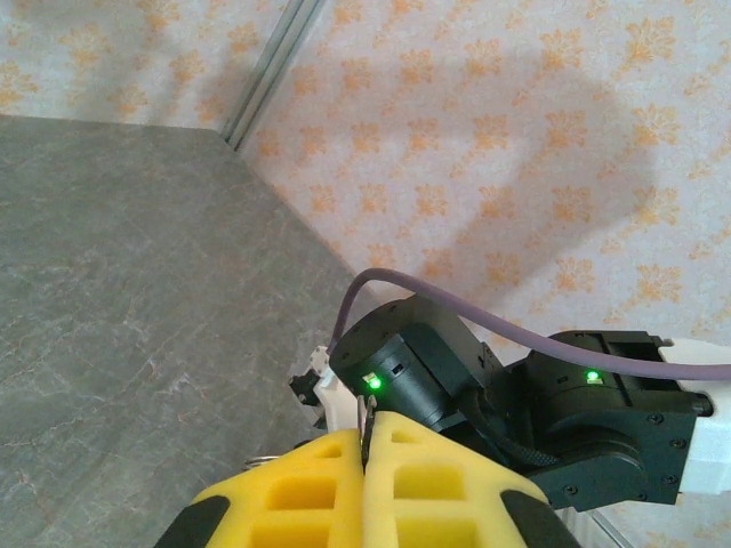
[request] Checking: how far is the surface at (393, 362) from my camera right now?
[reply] 22.5 centimetres from the camera.
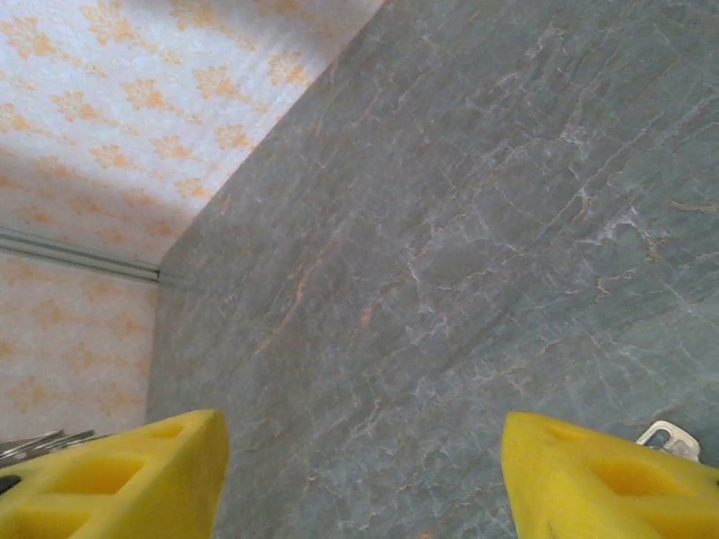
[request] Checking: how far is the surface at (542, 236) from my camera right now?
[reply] 27.6 centimetres from the camera.
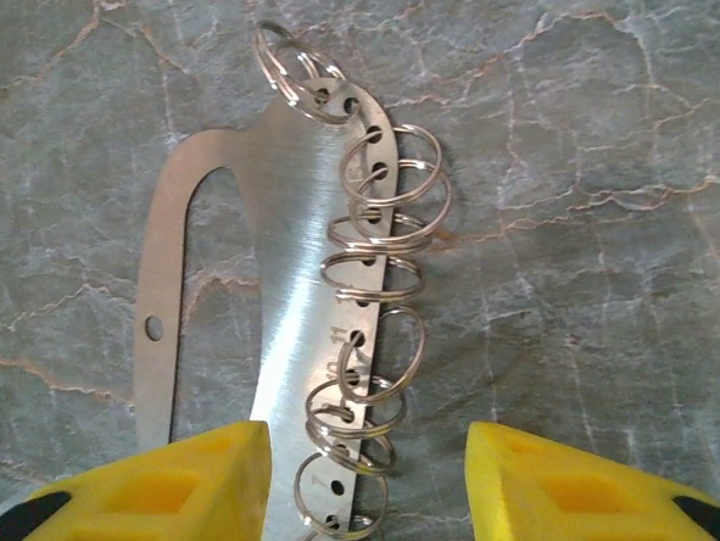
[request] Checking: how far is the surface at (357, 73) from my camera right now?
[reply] 11.3 centimetres from the camera.
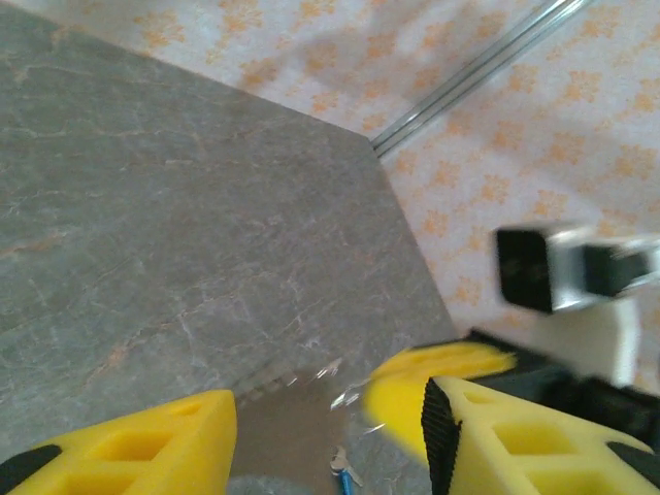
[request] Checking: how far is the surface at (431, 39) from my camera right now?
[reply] 62.5 centimetres from the camera.
